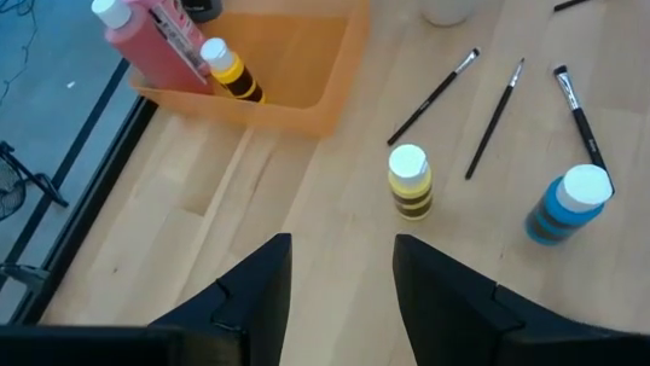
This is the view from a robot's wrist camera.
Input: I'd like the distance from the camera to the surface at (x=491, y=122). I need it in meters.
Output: 0.385 m
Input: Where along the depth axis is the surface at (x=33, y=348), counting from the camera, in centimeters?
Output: 3.4 cm
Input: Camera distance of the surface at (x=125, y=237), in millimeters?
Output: 447 mm
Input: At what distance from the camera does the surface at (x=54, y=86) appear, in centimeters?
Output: 196.4 cm
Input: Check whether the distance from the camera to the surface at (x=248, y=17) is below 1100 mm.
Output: yes
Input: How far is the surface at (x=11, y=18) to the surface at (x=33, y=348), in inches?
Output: 124.1 in
